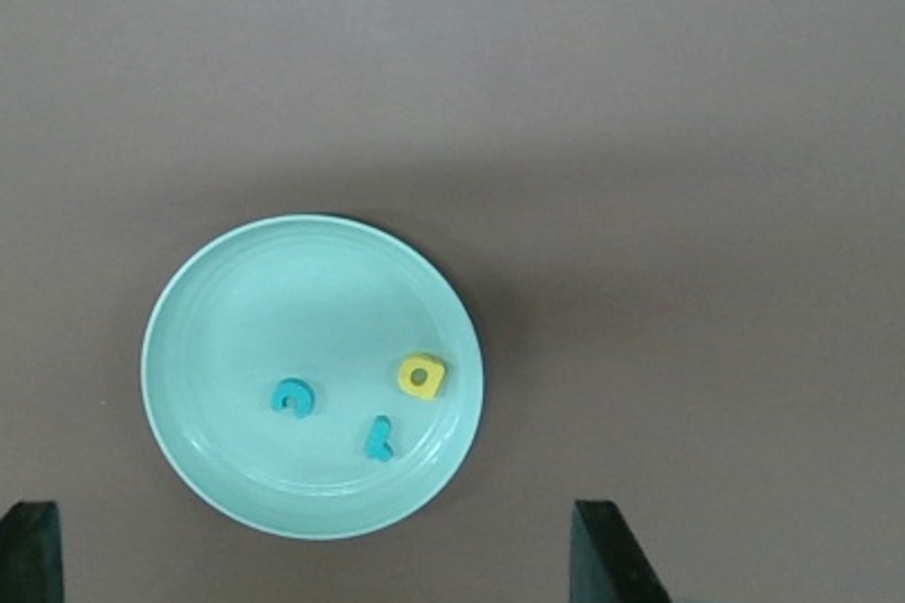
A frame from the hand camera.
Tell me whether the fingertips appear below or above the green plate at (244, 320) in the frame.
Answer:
In the frame, the fingertips are below the green plate at (244, 320).
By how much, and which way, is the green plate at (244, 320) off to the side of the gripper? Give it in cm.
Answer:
Should be 6.7 centimetres to the left.
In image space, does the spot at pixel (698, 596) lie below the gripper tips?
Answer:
Yes.
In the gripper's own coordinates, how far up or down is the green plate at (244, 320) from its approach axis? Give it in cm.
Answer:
Move 4.4 centimetres down.
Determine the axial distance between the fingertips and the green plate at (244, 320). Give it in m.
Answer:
0.349 metres along the approach axis.
